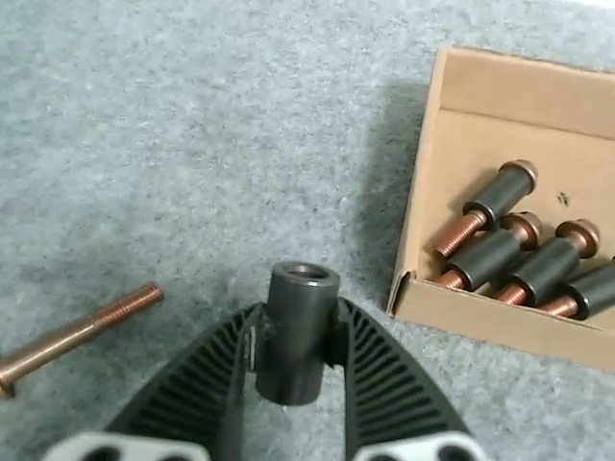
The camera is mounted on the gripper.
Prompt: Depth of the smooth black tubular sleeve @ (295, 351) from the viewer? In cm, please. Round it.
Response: 12 cm

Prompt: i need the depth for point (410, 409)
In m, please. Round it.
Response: 0.08 m

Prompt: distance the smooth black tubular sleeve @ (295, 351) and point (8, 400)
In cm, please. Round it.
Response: 13 cm

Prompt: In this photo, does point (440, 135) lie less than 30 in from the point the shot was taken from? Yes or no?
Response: yes

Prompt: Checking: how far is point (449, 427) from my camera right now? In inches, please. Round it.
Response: 3 in

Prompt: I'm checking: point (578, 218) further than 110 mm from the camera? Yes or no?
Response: yes

